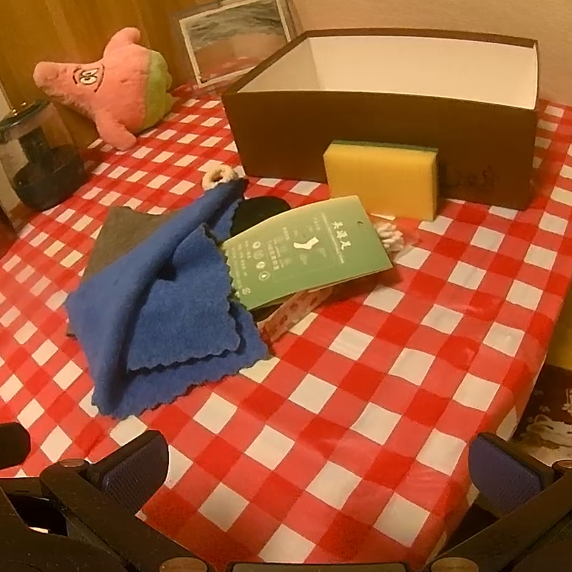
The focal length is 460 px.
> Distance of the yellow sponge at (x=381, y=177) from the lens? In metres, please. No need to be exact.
Approximately 0.43 metres
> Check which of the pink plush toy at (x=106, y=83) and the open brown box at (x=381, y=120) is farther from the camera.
The pink plush toy
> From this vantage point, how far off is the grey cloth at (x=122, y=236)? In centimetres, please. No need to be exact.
Approximately 47 centimetres
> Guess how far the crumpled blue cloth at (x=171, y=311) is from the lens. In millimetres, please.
Approximately 378 millimetres
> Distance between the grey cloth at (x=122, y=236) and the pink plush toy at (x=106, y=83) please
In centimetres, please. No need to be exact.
Approximately 36 centimetres
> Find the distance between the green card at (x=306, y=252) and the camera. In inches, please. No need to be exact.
Approximately 15 inches
